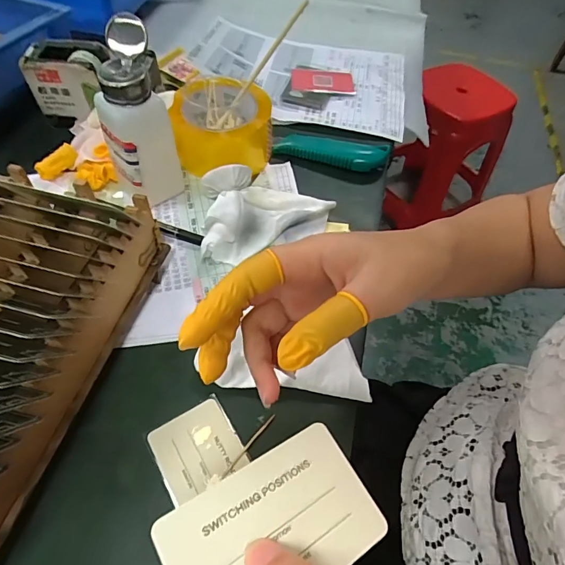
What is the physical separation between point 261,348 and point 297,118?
0.382m

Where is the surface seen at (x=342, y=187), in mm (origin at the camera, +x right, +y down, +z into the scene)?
(67, -106, 456)

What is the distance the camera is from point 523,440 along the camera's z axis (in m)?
0.254

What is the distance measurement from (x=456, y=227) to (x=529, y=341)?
1100mm

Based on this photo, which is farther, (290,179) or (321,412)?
(290,179)

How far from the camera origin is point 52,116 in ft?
1.547

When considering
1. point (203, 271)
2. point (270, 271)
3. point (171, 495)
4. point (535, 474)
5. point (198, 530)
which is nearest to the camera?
point (198, 530)

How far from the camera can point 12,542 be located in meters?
0.254

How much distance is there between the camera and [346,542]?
0.541 ft

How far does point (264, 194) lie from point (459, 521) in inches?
13.36

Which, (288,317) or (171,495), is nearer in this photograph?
(288,317)

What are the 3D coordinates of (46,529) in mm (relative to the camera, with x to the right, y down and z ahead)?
(-152, 159, 259)

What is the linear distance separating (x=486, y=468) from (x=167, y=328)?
0.290m

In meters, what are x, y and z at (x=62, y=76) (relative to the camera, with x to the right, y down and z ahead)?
(-0.230, -0.216, 0.432)

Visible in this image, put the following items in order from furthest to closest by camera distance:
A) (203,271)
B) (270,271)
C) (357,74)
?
(357,74) > (203,271) > (270,271)

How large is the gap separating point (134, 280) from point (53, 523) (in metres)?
0.177

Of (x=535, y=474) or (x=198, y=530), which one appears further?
(x=535, y=474)

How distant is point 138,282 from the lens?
0.340 metres

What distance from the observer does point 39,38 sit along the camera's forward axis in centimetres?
44.9

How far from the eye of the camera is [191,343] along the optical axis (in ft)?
0.652

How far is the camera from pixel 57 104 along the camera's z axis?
457mm

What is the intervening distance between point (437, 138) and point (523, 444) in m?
1.070

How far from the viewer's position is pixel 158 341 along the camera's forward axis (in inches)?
13.13
